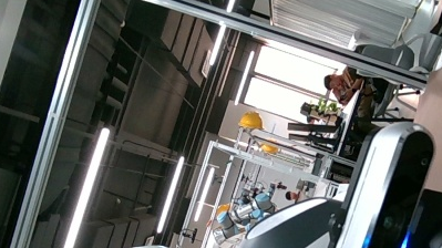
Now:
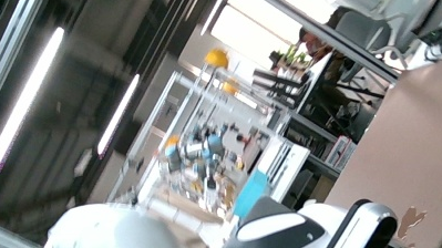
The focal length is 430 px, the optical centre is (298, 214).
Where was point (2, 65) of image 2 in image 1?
[46, 157]
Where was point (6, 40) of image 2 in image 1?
[46, 134]
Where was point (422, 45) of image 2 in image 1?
out of view
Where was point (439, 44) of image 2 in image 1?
out of view
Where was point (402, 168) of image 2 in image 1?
out of view
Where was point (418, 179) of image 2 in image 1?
out of view
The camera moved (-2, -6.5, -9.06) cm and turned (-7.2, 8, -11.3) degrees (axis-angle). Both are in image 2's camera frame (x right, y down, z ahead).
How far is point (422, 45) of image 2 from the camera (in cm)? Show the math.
Same point in image 1: out of view, so can't triangulate
Estimated depth ≈ 145.9 cm
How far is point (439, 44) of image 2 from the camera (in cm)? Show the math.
Same point in image 1: out of view, so can't triangulate
Estimated depth ≈ 128.7 cm
